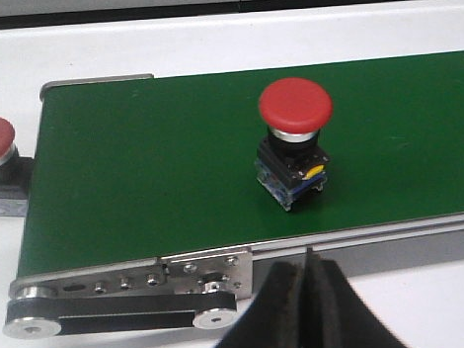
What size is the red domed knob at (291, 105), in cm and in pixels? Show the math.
Actual size ≈ 3.7 cm
Endpoints: (259, 105), (332, 105)
Size in pixels = 332 - 259 = 73 px
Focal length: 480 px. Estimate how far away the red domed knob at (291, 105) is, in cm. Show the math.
Depth = focal length · actual size / size in pixels = 480 · 3.7 / 73 = 24.3 cm
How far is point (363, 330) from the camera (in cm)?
8.4
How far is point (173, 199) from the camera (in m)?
0.302
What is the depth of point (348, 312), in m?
0.091
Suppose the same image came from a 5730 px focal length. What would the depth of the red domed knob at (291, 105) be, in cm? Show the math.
Depth = focal length · actual size / size in pixels = 5730 · 3.7 / 73 = 290.4 cm
